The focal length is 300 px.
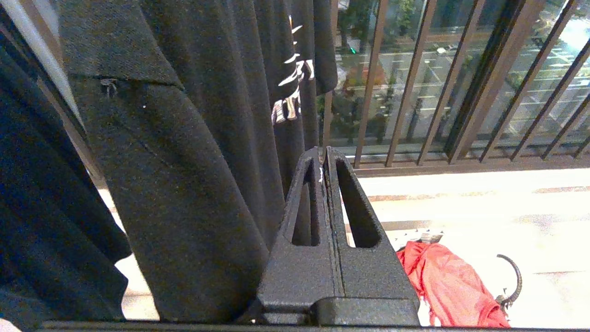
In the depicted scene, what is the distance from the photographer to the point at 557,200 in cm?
133.0

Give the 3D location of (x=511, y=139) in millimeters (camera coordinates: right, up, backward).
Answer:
(846, 113, -1184)

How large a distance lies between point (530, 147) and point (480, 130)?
0.792 ft

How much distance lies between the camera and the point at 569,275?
4.091ft

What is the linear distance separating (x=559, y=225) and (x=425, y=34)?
46.49 inches

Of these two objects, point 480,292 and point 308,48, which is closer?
point 308,48

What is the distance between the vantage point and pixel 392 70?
3.214 feet

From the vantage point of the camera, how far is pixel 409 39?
907mm

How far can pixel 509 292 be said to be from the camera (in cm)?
84.4

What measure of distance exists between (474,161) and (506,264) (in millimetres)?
472

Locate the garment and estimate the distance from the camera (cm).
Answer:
[446,286], 83.4 cm

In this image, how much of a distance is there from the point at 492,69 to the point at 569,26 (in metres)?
0.207

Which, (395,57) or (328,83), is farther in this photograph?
(395,57)

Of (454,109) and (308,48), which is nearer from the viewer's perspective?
(308,48)

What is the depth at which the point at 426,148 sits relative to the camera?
1.197m

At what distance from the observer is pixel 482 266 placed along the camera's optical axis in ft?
2.992

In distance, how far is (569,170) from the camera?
3.842 ft

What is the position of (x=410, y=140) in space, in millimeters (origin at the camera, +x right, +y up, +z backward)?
(451, 114, -1207)
